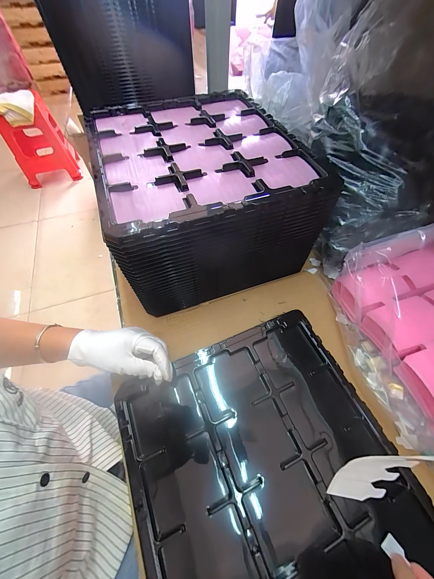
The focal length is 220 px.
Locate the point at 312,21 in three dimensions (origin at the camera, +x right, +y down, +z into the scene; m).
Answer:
(0.225, -0.636, 0.525)

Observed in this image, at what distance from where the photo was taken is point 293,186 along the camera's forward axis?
0.316 meters

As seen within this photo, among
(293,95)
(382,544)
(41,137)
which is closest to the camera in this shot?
(382,544)

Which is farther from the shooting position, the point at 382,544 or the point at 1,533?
the point at 382,544

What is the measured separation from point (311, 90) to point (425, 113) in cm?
23.0

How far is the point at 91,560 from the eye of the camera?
1.028 ft

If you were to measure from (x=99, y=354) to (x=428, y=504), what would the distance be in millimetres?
464

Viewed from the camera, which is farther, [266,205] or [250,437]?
[250,437]

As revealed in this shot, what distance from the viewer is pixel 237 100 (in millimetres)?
466

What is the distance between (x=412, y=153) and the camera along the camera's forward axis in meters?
0.374

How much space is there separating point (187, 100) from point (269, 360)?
1.726 ft

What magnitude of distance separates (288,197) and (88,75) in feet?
2.059

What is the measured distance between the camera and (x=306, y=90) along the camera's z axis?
0.497 metres

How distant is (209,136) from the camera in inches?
15.23

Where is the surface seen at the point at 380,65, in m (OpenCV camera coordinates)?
(0.369, -0.504, 0.499)

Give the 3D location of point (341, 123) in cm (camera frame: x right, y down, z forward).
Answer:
(21.7, -29.1, 38.8)

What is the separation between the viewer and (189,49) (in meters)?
0.598

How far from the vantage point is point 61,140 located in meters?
1.593

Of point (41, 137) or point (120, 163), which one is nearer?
point (120, 163)

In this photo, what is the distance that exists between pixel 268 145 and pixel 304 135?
20.0 cm

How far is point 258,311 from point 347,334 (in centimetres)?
16.6

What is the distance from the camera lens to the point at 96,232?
152.8cm

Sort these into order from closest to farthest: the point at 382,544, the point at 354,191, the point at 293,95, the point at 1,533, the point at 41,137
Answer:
1. the point at 1,533
2. the point at 382,544
3. the point at 354,191
4. the point at 293,95
5. the point at 41,137
